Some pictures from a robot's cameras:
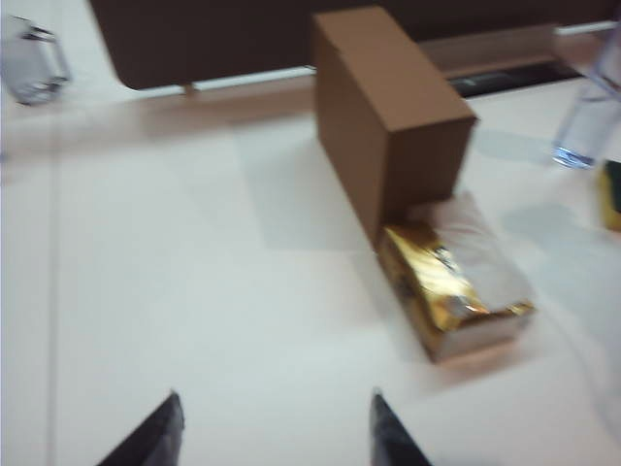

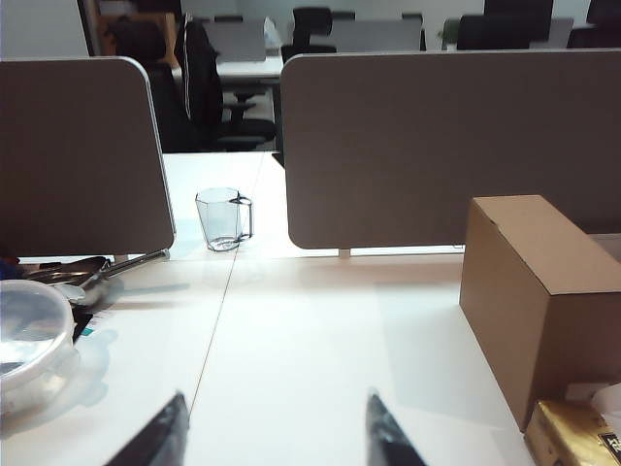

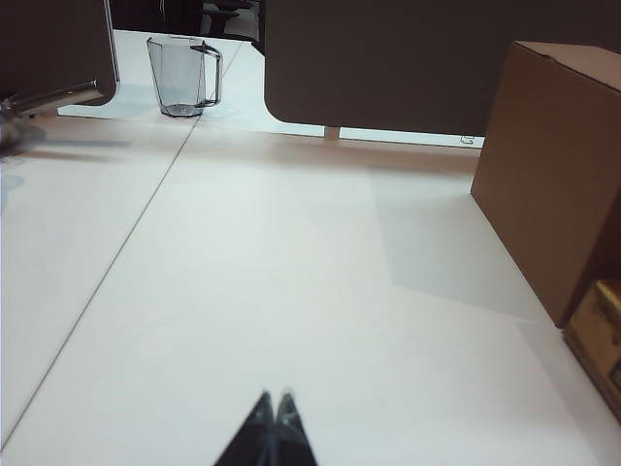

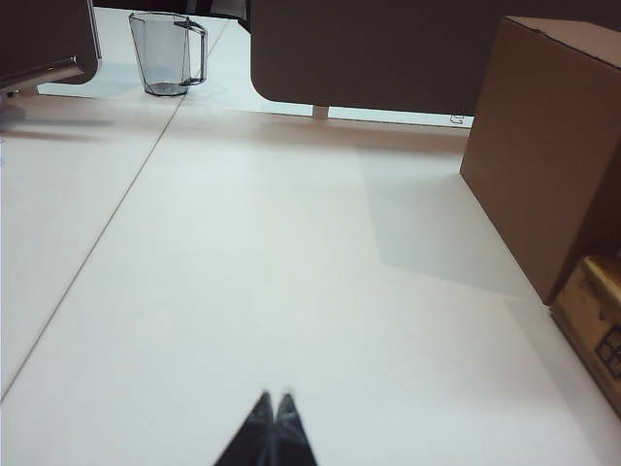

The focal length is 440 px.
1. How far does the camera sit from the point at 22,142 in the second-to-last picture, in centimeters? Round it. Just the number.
54
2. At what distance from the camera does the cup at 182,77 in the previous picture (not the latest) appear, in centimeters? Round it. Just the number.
64
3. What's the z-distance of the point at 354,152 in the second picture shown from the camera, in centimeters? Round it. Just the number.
70
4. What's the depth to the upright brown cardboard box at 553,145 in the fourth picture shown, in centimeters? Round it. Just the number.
34
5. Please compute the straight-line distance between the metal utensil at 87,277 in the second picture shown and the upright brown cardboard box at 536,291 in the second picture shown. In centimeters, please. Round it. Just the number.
61
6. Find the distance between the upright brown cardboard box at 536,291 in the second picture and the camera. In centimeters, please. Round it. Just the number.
42
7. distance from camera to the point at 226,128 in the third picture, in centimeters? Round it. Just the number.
65
